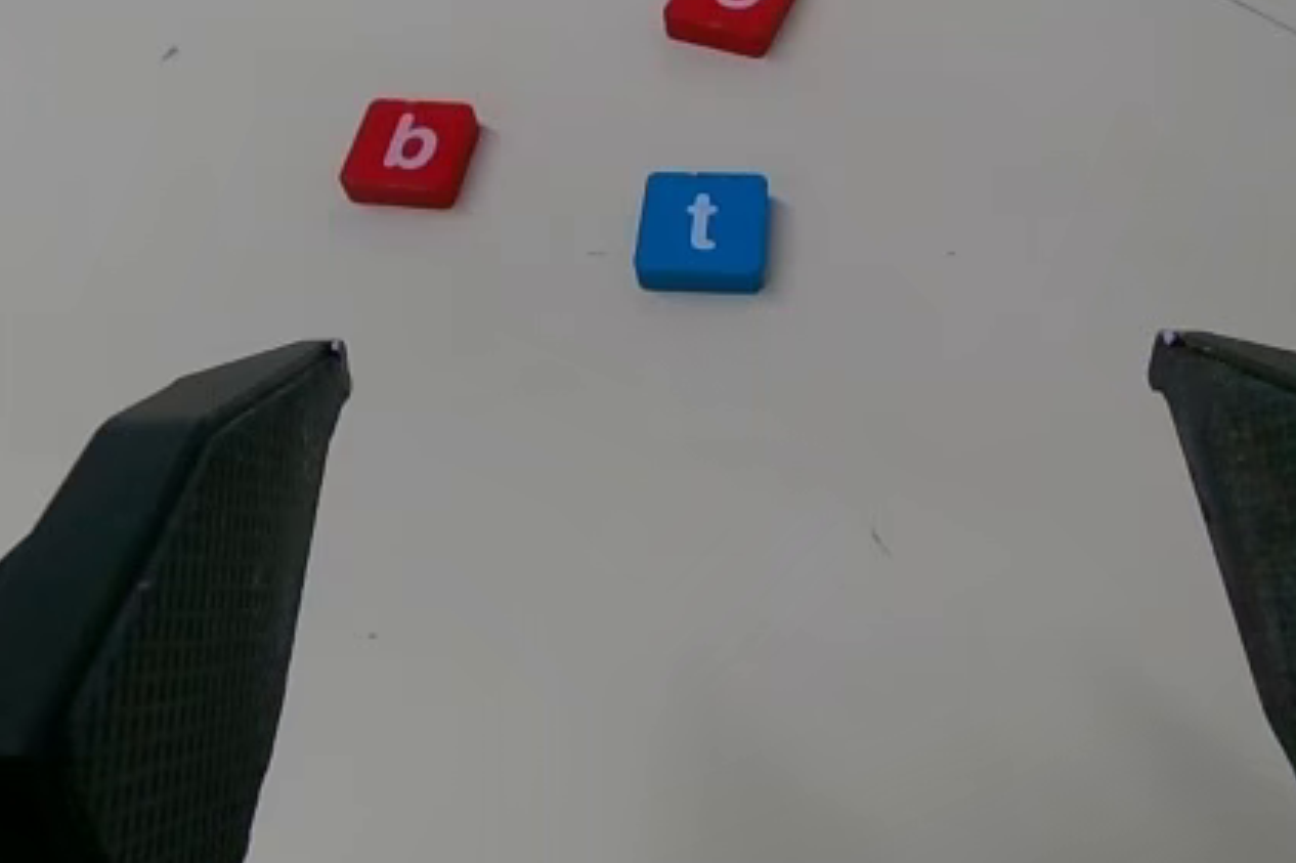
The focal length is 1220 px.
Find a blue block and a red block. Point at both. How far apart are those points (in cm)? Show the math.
Blue block: pixel (704, 219), depth ≈ 28.0 cm
Red block: pixel (413, 148), depth ≈ 30.6 cm
Difference across the image ≈ 7.4 cm
Depth difference = 30.6 - 28.0 = 2.6 cm
Straight-line distance = sqrt(difference across the image^2 + depth difference^2) = sqrt(7.4^2 + 2.6^2) = 7.8 cm
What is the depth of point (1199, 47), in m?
0.31
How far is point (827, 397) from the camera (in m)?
0.26
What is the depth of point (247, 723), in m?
0.08
